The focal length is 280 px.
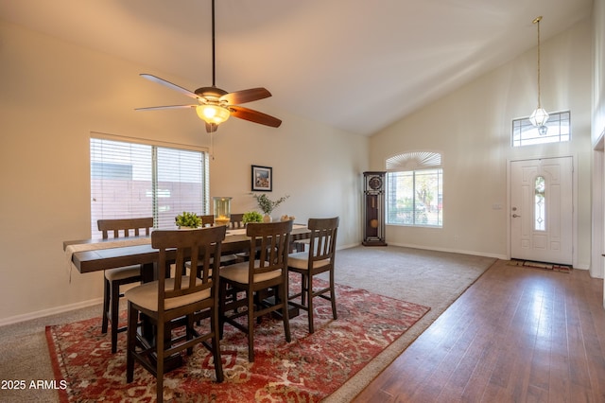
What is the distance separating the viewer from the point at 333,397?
1741 millimetres

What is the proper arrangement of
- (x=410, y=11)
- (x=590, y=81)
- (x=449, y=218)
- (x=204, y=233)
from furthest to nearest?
(x=449, y=218), (x=590, y=81), (x=410, y=11), (x=204, y=233)

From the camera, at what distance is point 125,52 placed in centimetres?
329

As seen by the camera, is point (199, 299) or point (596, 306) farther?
point (596, 306)

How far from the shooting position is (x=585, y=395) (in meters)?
1.75

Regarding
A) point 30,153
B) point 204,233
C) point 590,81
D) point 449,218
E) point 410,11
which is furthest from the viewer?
point 449,218

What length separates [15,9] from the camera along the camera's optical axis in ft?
8.50

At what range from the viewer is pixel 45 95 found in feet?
9.62

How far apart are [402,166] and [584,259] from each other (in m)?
3.74

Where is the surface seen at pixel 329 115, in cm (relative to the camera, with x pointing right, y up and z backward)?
(57, 180, -583)

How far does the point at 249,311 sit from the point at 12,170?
281 centimetres

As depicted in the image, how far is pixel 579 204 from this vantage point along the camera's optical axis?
4859 millimetres

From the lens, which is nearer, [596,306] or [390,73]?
[596,306]

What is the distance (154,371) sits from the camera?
1.68 m

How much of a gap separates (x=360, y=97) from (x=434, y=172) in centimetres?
265

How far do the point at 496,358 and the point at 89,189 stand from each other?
435 cm

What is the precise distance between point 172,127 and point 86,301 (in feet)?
7.79

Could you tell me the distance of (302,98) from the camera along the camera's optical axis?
4.96 metres

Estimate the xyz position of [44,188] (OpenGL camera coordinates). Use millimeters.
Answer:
(-2733, 135, -2943)

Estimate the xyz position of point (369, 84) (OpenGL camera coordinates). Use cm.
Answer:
(120, 210, -499)

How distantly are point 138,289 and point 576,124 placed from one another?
6.89 meters

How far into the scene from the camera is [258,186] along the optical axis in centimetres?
479

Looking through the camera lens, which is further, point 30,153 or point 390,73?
point 390,73
